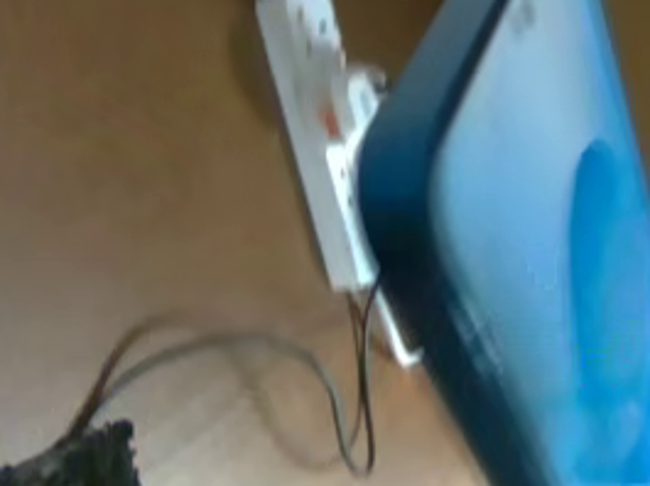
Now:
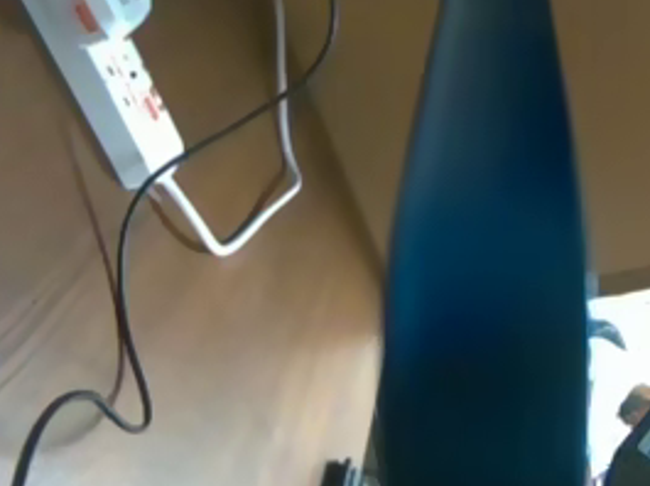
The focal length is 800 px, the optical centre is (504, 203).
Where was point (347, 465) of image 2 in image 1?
out of view
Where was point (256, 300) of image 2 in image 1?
[430, 414]
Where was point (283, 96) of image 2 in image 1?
hidden
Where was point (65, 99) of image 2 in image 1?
[297, 194]
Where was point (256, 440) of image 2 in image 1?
out of view
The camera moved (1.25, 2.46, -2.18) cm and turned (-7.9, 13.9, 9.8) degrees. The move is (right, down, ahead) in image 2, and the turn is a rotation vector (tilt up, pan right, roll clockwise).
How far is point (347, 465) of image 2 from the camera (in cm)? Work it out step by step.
In image 1: out of view, so can't triangulate
Depth: about 79.2 cm
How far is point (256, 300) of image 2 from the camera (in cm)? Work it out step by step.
In image 1: (430, 414)
Lens distortion: small
Corrected for the turn = (430, 414) rotated by (7.9, -13.9, -9.8) degrees = (261, 333)
Disparity in y = 333 - 300 = 33 px
Pixels from centre = 333 - 203 = 130 px
Depth = (focal length * move down - pixels from centre * move ahead) / disparity = (800 * 2.46 - 130 * (-2.18)) / 33 = (1968 - (-283.4)) / 33 = 2251.4 / 33 = 68.2 cm
